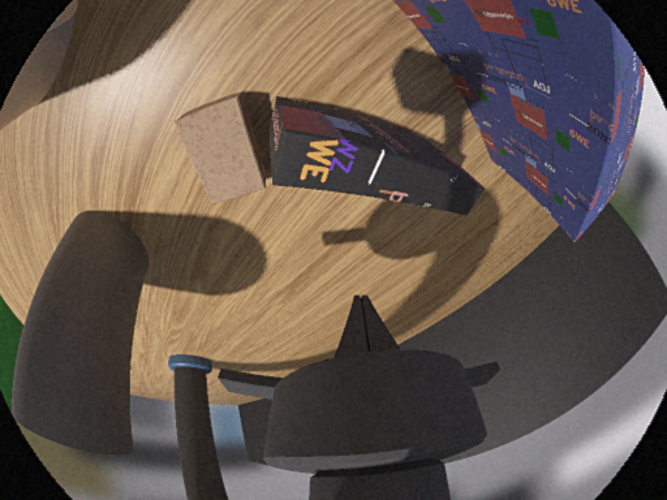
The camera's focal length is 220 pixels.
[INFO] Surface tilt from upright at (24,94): 3°
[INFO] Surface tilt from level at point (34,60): 87°
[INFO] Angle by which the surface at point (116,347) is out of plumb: 1°
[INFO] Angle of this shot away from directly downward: 51°
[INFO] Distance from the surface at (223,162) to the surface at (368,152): 7cm
